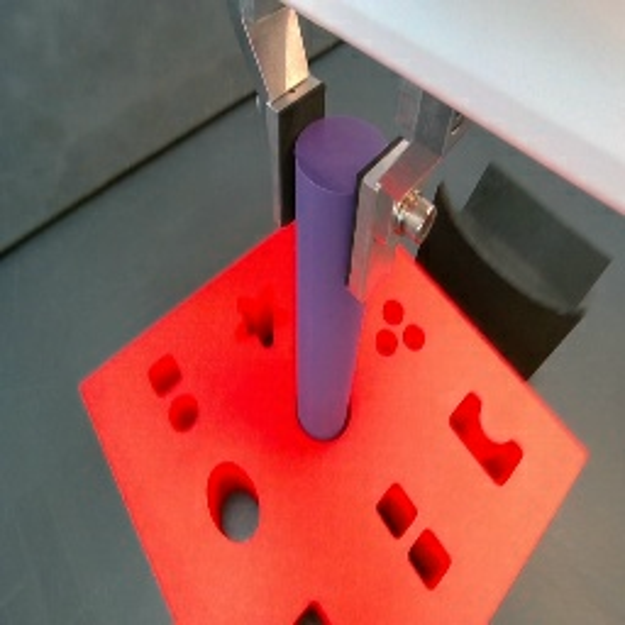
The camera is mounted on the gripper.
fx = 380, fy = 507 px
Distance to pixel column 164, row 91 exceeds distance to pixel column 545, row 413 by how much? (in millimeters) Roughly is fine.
156 mm

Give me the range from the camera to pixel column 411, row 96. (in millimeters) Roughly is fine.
110 mm

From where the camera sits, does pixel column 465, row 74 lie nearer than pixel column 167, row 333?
yes

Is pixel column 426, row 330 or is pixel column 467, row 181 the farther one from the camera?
pixel column 467, row 181

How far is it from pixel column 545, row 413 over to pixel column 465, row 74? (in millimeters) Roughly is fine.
230 mm

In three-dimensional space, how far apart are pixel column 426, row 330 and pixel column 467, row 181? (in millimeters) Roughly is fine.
196 mm

